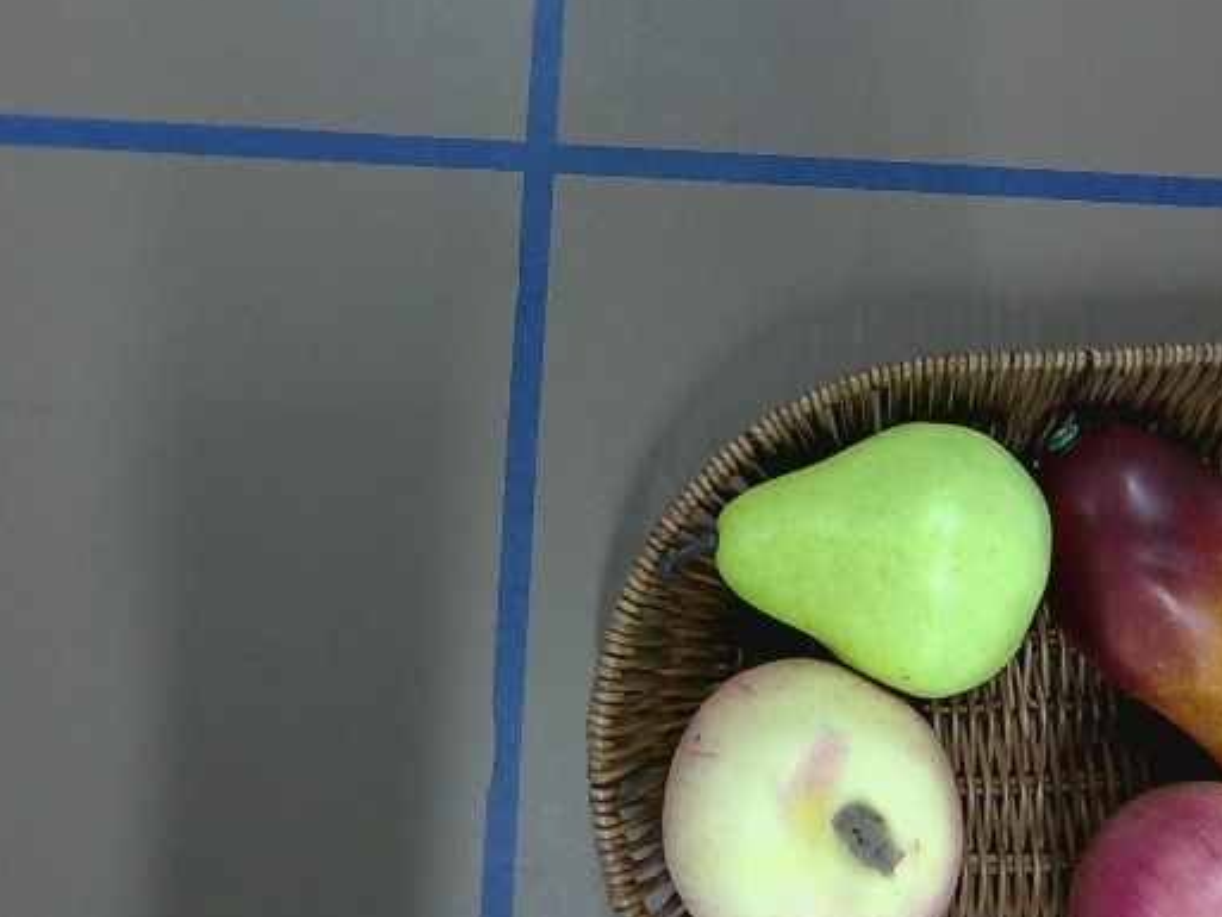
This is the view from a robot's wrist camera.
For the green pear at (896, 551), the width is 7.4 cm.
The image puts the pale apple at (813, 791) at a depth of 28.1 cm.
